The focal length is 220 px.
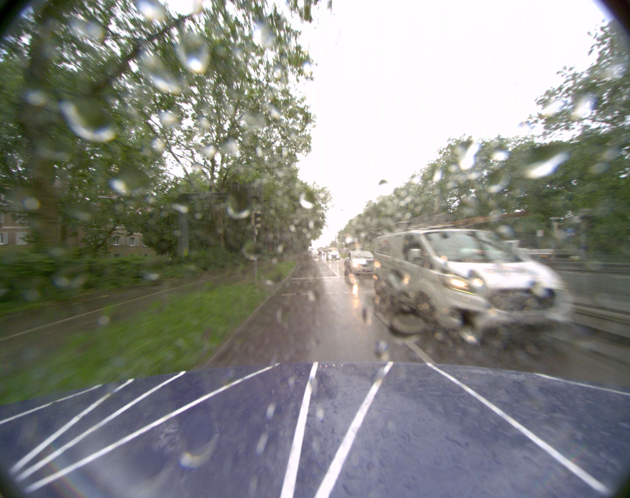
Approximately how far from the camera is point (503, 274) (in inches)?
137

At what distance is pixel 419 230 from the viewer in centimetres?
494

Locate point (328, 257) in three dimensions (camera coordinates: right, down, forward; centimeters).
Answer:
(179, 89, 3119)

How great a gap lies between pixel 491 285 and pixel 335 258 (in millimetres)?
27768

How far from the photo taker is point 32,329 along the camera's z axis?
14.4 ft

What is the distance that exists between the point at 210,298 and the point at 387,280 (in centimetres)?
482

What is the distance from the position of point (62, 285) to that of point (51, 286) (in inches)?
12.1

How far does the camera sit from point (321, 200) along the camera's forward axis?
3886 cm

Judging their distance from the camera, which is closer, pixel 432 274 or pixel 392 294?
pixel 432 274

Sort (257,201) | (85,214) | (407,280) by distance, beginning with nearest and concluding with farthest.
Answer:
(407,280), (257,201), (85,214)

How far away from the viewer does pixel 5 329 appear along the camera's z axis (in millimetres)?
4427

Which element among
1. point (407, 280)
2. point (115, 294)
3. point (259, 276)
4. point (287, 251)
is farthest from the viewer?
point (287, 251)

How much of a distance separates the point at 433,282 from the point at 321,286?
6310mm

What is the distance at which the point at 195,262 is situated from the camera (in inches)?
508

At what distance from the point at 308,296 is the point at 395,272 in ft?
11.1

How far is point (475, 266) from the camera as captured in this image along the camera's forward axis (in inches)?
144

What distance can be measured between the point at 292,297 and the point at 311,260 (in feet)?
73.5

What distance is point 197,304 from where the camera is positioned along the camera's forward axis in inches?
221

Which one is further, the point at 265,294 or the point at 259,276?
the point at 259,276

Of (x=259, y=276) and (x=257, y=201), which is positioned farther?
(x=257, y=201)

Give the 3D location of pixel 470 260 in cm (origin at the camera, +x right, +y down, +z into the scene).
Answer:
(281, 17, 404)

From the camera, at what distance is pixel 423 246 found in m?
4.37

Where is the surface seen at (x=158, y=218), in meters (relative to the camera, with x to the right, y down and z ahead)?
(-23.66, -4.89, 33.14)
